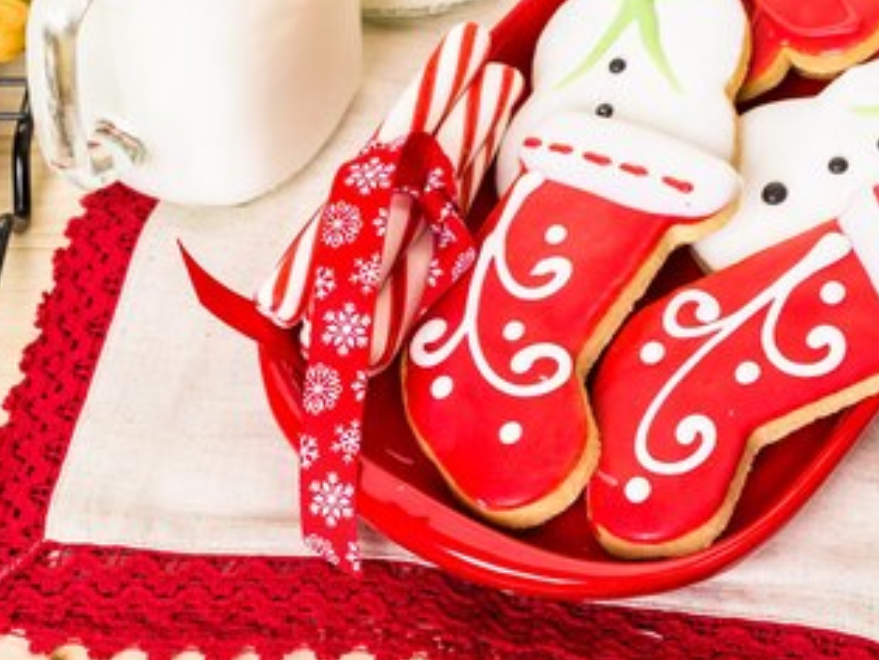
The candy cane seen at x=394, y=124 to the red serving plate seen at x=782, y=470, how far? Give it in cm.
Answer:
12.5
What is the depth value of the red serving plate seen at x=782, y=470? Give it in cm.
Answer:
72.2
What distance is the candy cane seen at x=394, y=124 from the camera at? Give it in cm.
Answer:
75.1
